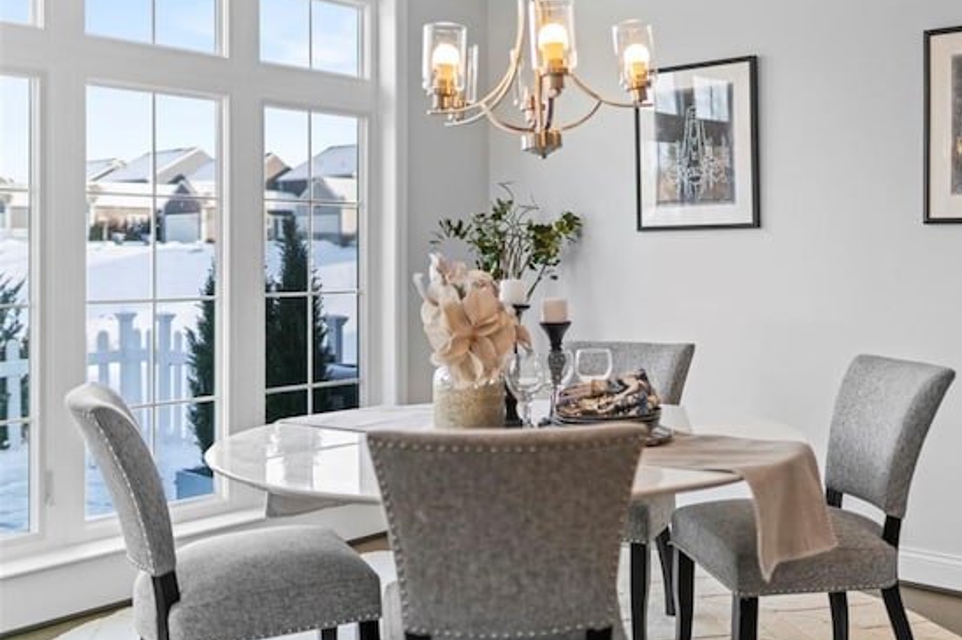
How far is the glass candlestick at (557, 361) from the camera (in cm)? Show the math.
Endpoints: (549, 321), (552, 412)
True size ≈ 23.2 cm
Apparent size = √((552 − 549)² + (412 − 321)²) = 91 px
Focal length ≈ 990 px
Distance = focal length × true size / apparent size = 990 × 23.2 / 91 = 252.4 cm
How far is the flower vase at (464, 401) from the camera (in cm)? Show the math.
Endpoints: (432, 397), (505, 397)
True size ≈ 17.2 cm
Apparent size = 505 − 432 = 73 px
Distance = focal length × true size / apparent size = 990 × 17.2 / 73 = 233.3 cm
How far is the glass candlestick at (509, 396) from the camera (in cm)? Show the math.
Endpoints: (520, 303), (512, 427)
True size ≈ 31.1 cm
Apparent size = √((520 − 512)² + (427 − 303)²) = 124 px
Distance = focal length × true size / apparent size = 990 × 31.1 / 124 = 248.3 cm
